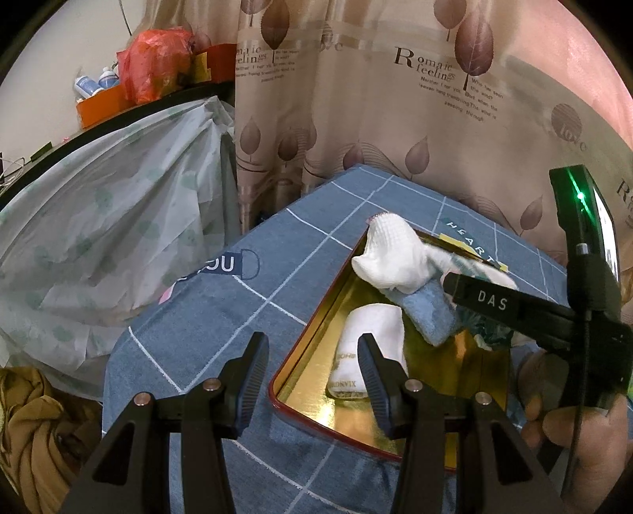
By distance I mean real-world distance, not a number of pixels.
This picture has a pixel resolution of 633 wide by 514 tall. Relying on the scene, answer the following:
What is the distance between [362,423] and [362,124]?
540 millimetres

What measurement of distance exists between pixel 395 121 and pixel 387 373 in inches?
19.82

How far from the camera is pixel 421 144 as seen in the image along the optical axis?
415 mm

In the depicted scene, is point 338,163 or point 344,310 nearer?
point 344,310

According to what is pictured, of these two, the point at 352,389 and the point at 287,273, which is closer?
the point at 352,389

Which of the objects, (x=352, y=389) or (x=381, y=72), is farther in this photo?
(x=381, y=72)

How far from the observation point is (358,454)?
145 millimetres

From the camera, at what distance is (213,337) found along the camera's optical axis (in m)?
0.209

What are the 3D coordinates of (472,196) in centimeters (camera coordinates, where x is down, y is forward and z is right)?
(-16.2, 41.5, 33.8)

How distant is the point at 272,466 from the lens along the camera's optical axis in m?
0.136

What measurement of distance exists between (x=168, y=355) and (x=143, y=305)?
1.631 ft

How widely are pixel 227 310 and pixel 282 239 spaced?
4.66 inches

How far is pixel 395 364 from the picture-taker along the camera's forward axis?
8.9 centimetres

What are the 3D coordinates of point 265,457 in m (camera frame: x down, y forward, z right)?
(0.138, 0.141, -0.035)

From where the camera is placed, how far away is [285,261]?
0.281m

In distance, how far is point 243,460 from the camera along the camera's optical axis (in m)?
0.137

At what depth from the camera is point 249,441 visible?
0.148 m

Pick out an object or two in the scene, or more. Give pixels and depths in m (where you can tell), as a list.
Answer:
- worktop (222,316): 0.224 m
- leaf-patterned curtain (356,99): 0.412 m
- rolled white towel (383,324): 0.184 m
- folded blue towel (429,312): 0.204 m
- knitted white cloth (392,257): 0.210 m
- gold tray (317,336)
